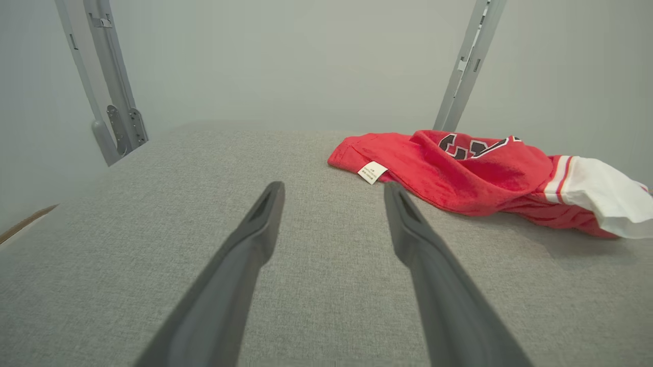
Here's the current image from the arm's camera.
What's the camera's distance to the spot at pixel (x=226, y=74)? Answer in meters. Leave out the unit.
Answer:
0.723
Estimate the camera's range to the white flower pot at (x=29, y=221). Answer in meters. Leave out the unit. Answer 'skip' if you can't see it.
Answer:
skip
